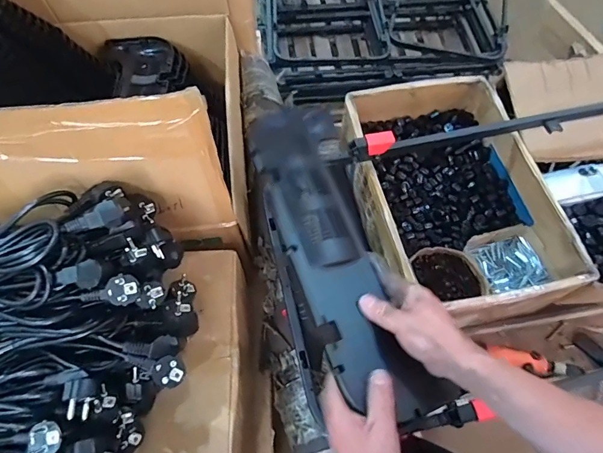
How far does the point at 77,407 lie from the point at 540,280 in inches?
32.51

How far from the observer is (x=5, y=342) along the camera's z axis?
47.7 centimetres

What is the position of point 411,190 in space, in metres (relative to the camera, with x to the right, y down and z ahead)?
(0.257, -0.083, 0.931)

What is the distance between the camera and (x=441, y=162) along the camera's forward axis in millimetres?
958

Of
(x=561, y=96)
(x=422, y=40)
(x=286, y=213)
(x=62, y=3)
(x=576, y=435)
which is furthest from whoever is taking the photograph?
(x=422, y=40)

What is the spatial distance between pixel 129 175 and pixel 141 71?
0.443m

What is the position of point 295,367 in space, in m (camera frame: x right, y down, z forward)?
(-0.010, 0.218, 0.617)

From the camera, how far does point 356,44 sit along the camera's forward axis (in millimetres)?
2015

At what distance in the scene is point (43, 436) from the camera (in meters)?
0.423

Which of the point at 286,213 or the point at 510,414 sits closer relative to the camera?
the point at 510,414

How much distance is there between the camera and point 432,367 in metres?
0.469

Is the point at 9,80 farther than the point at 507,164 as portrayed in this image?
No

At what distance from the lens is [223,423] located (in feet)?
1.744

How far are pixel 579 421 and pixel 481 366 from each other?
0.096 metres

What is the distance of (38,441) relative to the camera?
420 mm

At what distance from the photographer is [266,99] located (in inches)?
34.84

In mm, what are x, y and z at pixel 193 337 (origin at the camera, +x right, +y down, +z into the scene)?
(-159, 163, 588)

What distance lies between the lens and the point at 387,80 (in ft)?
5.475

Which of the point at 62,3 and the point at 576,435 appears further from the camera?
the point at 62,3

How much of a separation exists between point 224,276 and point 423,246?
0.455 m

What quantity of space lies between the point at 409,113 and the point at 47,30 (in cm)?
79.6

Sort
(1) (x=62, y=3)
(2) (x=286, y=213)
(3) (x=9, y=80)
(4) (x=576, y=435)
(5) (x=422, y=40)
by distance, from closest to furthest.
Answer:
(4) (x=576, y=435) < (2) (x=286, y=213) < (3) (x=9, y=80) < (1) (x=62, y=3) < (5) (x=422, y=40)

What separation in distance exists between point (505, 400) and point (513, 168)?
583mm
